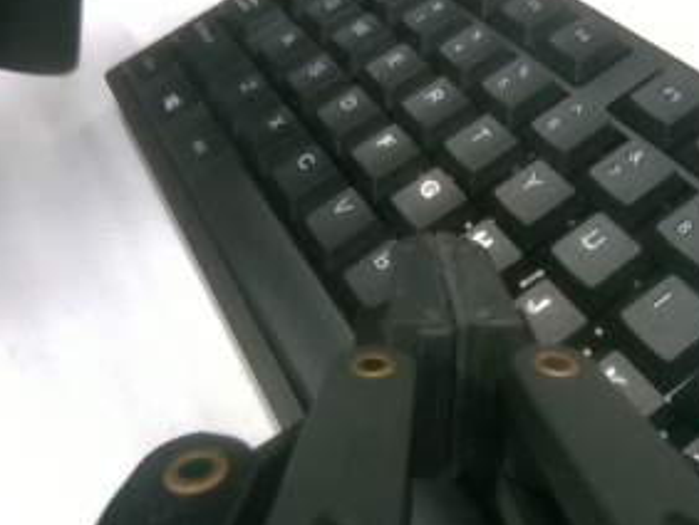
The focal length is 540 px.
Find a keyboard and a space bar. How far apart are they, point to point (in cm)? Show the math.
Keyboard: pixel (400, 97), depth ≈ 14.7 cm
Space bar: pixel (293, 308), depth ≈ 12.1 cm
Offset in the image plane ≈ 6.0 cm
Depth offset = 14.7 − 12.1 = 2.6 cm
Total distance = √(offset in the image plane² + depth offset²) = √(6.0² + 2.6²) = 6.5 cm
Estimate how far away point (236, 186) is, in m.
0.142
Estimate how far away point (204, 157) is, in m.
0.150
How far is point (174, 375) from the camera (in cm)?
13.8
